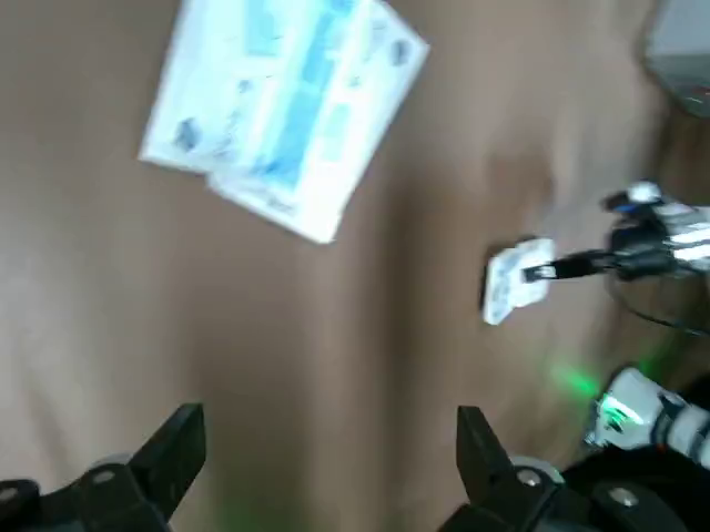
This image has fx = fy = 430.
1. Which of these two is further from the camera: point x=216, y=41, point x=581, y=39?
Point x=581, y=39.
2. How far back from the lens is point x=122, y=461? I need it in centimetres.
10.6 centimeters.
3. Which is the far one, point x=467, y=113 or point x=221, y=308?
Point x=467, y=113.
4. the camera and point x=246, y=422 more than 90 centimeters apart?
Nope.
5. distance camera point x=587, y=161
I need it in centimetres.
70.4 centimeters.
